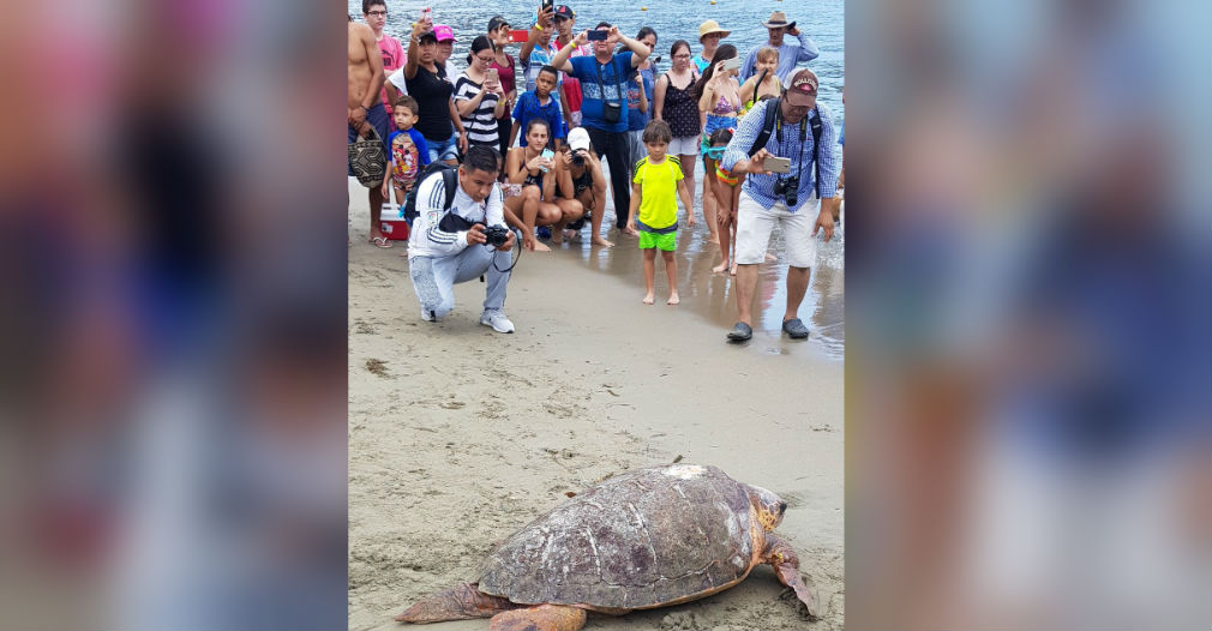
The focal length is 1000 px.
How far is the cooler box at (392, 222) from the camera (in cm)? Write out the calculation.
Edges: (394, 203), (394, 241)
Physical size ≈ 32.4 cm
Size in pixels = 241 - 203 = 38 px
Distance from the camera = focal length · physical size / size in pixels = 1000 · 32.4 / 38 = 852.6 cm
